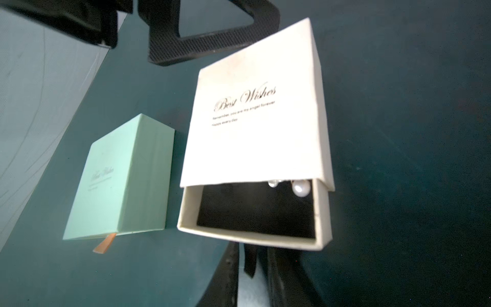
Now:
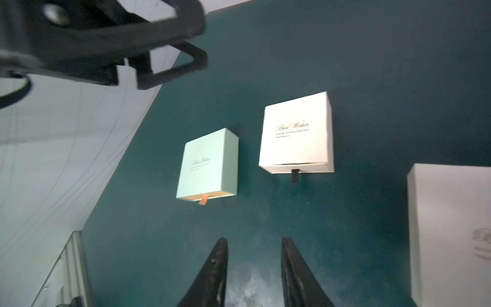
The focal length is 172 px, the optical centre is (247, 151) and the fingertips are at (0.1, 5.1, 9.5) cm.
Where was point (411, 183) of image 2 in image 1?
out of view
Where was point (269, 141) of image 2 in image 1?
[200, 135]
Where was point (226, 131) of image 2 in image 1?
[143, 119]
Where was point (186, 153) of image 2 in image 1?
[89, 159]
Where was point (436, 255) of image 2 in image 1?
out of view
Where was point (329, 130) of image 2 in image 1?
[319, 100]
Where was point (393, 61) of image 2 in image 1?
out of view
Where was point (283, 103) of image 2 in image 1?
[232, 57]
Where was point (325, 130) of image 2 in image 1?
[312, 98]
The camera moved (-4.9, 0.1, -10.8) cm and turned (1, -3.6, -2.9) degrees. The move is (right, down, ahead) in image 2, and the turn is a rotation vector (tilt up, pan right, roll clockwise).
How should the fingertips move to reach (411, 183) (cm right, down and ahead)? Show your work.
Same point in image 1: out of view, so can't triangulate
Depth ≈ 14.8 cm
Right of the camera ≈ 14.1 cm
Down from the camera ≈ 2.6 cm
From the fingertips = (right, down, depth) - fingertips = (14.1, 2.6, 14.8) - (0.1, 5.1, 9.5) = (14.0, -2.5, 5.3) cm
Is that point where the fingertips would close? no
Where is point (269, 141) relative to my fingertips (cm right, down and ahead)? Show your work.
Same point in image 1: (200, 135)
Lens distortion: small
With the camera's turn undone = (200, 135) rotated by (-1, 3.6, 2.9) degrees = (212, 136)
Shift in x = 212 - 269 = -57 px
Pixels from centre = 212 - 247 = -35 px
Depth = (focal length * move right - pixels from centre * move ahead) / shift = (172 * (-4.9) - (-35) * (-10.8)) / (-57) = (-842.8 - 378) / (-57) = -1220.8 / (-57) = 21.4 cm
Right of the camera ≈ 2.8 cm
Down from the camera ≈ -1.1 cm
From the fingertips = (right, down, depth) - fingertips = (2.8, -1.1, 21.4) - (0.1, 5.1, 9.5) = (2.7, -6.2, 11.9) cm
Is that point where the fingertips would close? no
